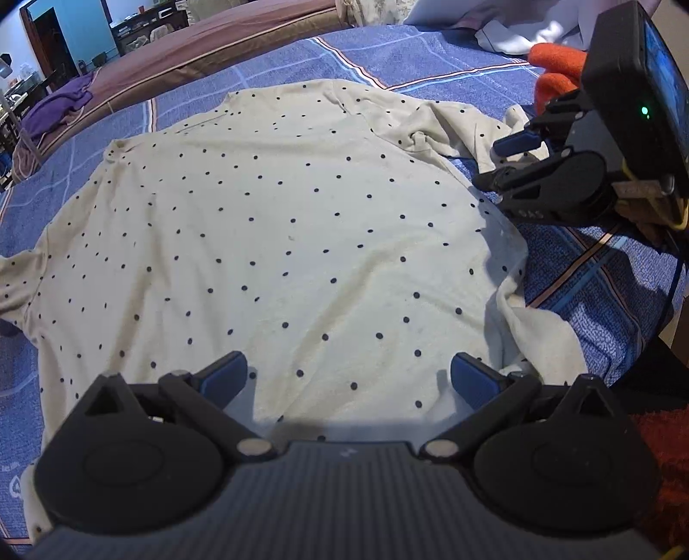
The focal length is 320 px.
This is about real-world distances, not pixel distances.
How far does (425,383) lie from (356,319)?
5.8 centimetres

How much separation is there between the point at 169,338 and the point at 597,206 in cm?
26.5

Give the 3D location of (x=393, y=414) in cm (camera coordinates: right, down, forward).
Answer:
(2.4, 7.5, 16.1)

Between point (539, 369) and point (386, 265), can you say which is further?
point (386, 265)

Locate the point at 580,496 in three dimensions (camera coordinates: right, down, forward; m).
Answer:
(0.042, 0.040, 0.036)

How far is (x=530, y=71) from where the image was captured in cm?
41.9

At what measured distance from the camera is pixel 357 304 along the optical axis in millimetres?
204

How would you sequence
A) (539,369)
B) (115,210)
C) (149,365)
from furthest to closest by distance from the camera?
(115,210) > (149,365) > (539,369)

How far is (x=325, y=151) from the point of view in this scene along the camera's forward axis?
11.53 inches

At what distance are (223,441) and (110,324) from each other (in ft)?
0.673

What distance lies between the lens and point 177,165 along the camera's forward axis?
294 mm

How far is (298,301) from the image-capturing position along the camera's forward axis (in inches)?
7.96

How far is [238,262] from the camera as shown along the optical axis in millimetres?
225

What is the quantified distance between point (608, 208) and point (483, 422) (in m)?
0.135

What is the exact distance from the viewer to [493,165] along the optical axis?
259 millimetres

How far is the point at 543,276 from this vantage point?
8.40 inches

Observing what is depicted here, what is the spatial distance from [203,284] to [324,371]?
0.108m

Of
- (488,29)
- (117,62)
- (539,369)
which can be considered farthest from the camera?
(117,62)

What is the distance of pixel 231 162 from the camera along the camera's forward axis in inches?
11.56

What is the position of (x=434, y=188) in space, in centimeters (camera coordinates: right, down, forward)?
(7.5, -7.7, 26.5)

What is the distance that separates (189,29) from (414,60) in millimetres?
1051

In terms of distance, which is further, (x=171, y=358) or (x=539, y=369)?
(x=171, y=358)

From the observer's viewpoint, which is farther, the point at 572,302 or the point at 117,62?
the point at 117,62
